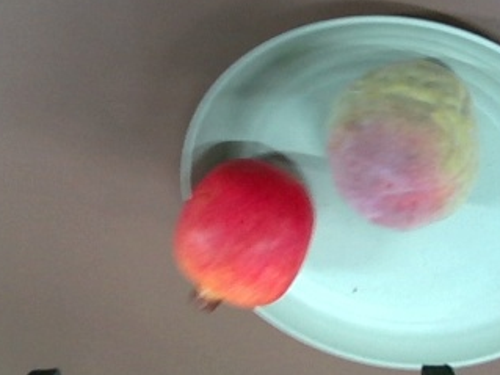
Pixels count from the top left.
estimated depth of the pink-and-yellow-green peach-like fruit at pixel (402,134) (centimeters):
25.6
width of the red fruit at pixel (245,223) (centimeters):
6.9
the red fruit at pixel (245,223) depth from viewpoint (centimeters):
30.1
